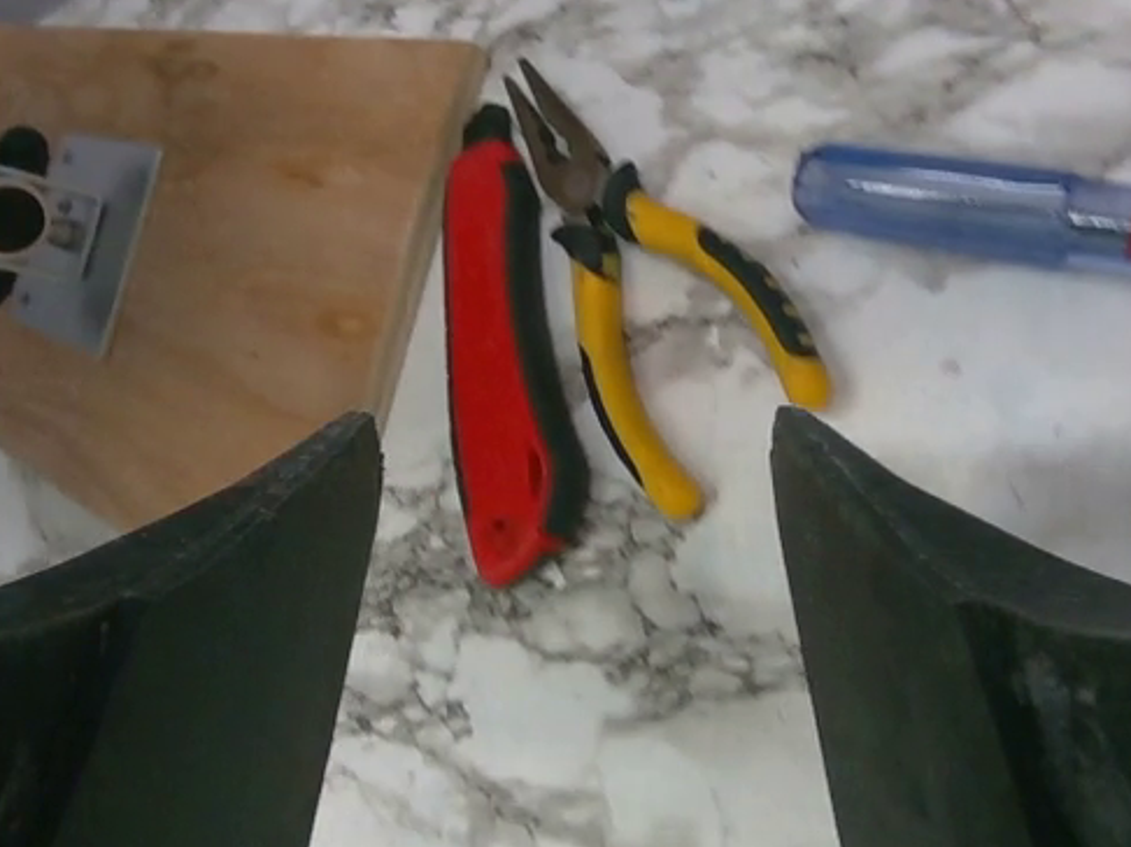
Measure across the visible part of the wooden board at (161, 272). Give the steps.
Real span ≈ 21.6 cm
Endpoints: (94, 508), (230, 36)
Span in the image = √((230 - 94)² + (508 - 36)²) = 491 px
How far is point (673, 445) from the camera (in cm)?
26.1
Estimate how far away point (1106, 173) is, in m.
0.212
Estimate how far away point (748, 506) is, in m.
0.245
